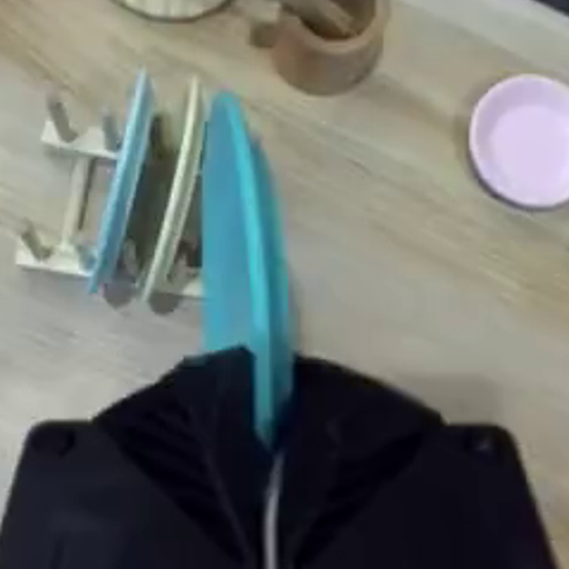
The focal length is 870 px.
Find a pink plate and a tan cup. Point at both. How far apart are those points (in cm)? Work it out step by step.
Pink plate: pixel (536, 141), depth ~ 51.2 cm
Tan cup: pixel (327, 32), depth ~ 47.9 cm
Gap across the image ~ 13.7 cm
Depth gap = 51.2 - 47.9 = 3.3 cm
Distance = sqrt(gap across the image**2 + depth gap**2) = sqrt(13.7**2 + 3.3**2) = 14.1 cm
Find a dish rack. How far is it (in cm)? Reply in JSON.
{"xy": [63, 251], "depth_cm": 47.1}
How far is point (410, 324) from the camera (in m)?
0.497
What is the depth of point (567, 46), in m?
0.532
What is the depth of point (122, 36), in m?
0.508
